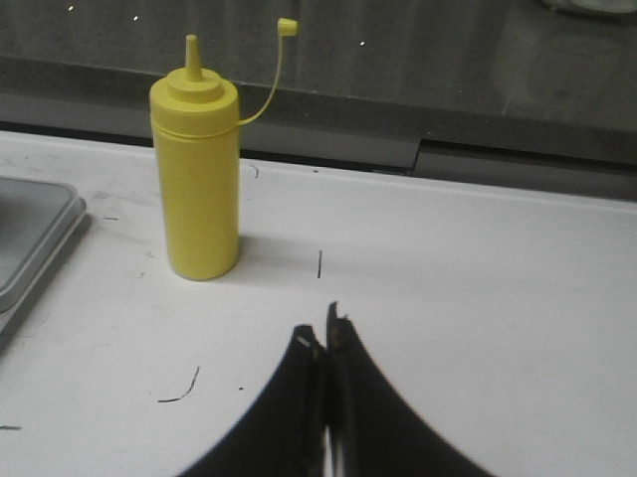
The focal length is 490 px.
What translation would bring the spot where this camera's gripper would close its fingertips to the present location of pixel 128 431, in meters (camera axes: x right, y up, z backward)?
(-0.125, -0.103, -0.208)

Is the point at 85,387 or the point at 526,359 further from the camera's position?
the point at 526,359

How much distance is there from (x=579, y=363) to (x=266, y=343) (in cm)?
26.0

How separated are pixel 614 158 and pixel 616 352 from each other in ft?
0.780

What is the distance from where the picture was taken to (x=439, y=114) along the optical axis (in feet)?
1.746

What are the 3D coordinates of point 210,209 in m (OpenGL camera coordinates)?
(-0.082, 0.014, -0.384)

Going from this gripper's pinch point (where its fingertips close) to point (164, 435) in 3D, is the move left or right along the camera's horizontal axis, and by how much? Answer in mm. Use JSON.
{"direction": "left", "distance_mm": 102}

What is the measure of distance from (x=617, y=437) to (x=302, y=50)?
0.515 m

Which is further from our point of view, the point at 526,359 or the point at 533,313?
the point at 533,313

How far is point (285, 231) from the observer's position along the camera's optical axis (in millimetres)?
500

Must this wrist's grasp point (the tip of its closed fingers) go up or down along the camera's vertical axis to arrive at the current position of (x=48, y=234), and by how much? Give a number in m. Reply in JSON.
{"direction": "up", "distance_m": 0.026}

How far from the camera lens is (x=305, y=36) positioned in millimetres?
658

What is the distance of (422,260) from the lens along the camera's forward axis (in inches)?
19.20

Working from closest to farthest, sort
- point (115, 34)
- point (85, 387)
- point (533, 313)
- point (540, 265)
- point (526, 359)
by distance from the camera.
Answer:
point (85, 387), point (526, 359), point (533, 313), point (540, 265), point (115, 34)

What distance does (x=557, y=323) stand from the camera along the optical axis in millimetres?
441

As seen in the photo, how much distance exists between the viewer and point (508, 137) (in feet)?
1.786

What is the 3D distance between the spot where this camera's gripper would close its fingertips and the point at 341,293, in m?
0.328

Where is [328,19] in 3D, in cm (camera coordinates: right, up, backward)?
(2.0, 30.3, -71.8)

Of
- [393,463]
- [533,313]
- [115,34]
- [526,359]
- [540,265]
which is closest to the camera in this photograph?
[393,463]

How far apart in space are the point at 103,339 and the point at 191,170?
14.7 cm

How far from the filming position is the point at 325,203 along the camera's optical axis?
0.542 metres

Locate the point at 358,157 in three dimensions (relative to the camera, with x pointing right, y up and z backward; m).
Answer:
(0.053, 0.085, -0.595)

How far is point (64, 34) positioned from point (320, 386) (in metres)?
0.623

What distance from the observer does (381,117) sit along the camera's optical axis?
0.539 meters

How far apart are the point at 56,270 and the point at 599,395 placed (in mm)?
454

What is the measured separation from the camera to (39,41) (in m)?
0.553

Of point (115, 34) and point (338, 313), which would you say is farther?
point (115, 34)
